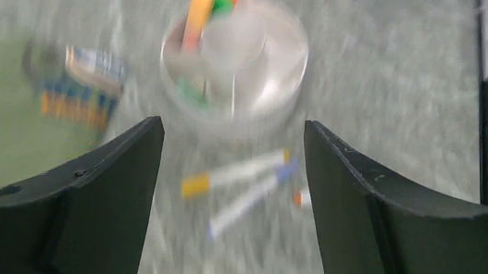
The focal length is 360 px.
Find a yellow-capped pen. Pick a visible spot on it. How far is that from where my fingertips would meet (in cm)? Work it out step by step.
Where the fingertips would meet: at (233, 127), depth ≈ 14.9 cm
Yellow-capped pen: at (240, 171), depth ≈ 40.4 cm
Ahead = object depth - fingertip depth = 40.4 - 14.9 = 25.5 cm
Right of the fingertips ≈ -0.3 cm
Down from the fingertips ≈ 8.0 cm
Distance = √(ahead² + right² + down²) = √(25.5² + (-0.3)² + 8.0²) = 26.7 cm
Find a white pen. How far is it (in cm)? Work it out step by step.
Location: (260, 190)
Edges: (208, 232), (295, 160)
Apparent size = √((295 - 208)² + (232 - 160)²) = 113 px
Actual size ≈ 12.1 cm
Depth = focal length × actual size / apparent size = 360 × 12.1 / 113 = 38.5 cm
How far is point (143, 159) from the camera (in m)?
0.121
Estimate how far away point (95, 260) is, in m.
0.086
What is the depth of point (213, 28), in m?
0.367
